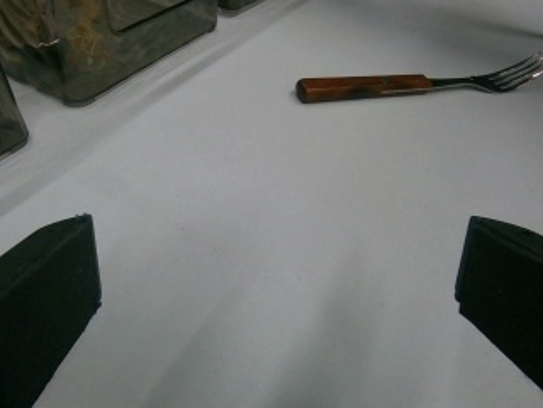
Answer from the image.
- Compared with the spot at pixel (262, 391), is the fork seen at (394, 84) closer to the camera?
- no
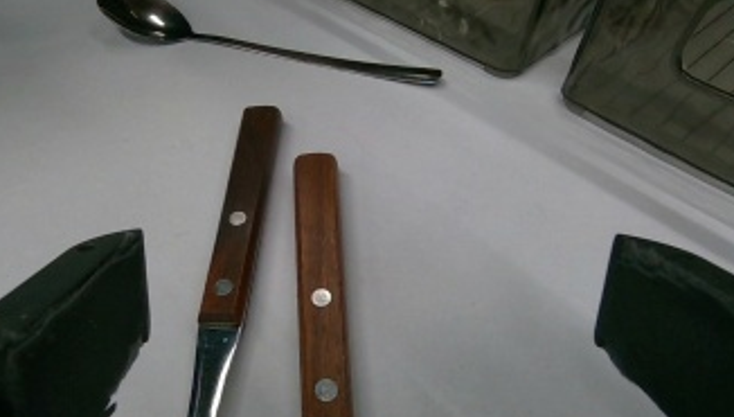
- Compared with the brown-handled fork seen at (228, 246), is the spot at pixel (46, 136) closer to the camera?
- no
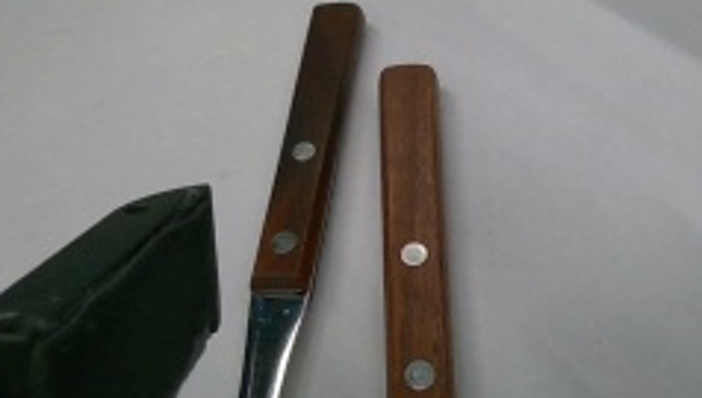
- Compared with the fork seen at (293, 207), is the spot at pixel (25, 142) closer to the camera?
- no
